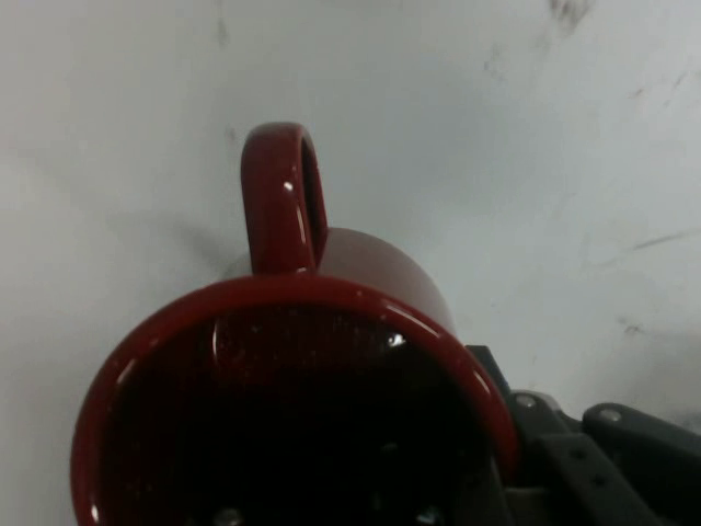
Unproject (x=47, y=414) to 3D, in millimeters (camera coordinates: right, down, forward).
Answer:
(-134, 68, 296)

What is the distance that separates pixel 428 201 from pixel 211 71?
106 millimetres

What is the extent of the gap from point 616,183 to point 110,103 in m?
0.212

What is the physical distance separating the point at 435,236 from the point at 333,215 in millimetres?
43

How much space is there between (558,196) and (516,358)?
0.069 meters

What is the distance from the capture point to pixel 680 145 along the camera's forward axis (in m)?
0.266

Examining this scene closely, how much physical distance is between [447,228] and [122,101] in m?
0.148

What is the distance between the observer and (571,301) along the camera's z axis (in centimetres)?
27.3

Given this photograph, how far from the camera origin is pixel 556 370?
0.905 ft

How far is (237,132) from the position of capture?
0.279 meters

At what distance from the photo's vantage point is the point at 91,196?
28.7cm

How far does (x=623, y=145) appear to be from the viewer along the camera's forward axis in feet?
0.872

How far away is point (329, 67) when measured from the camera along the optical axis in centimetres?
28.0

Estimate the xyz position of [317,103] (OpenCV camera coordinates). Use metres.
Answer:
(-0.014, -0.066, 0.276)

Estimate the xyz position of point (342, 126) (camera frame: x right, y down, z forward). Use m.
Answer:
(-0.004, -0.056, 0.275)

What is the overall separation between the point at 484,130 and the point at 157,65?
0.458 ft

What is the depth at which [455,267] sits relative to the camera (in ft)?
0.904

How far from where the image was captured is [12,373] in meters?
0.296
